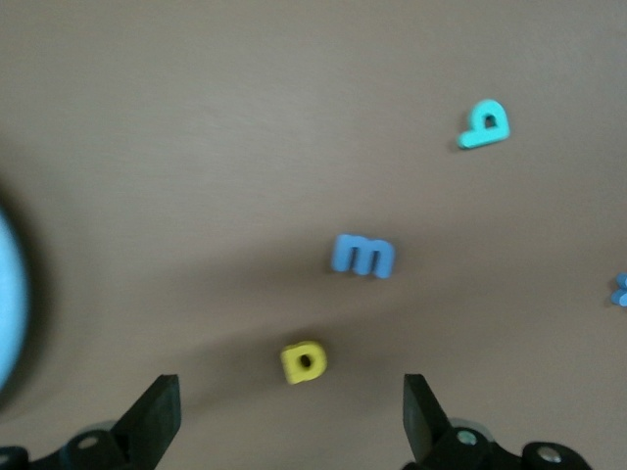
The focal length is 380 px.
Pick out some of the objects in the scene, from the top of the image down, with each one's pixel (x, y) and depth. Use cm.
1. small blue letter: [478, 134]; 23.7 cm
2. blue letter m: [366, 256]; 23.8 cm
3. light blue round object: [14, 290]; 20.6 cm
4. yellow letter d: [302, 361]; 24.8 cm

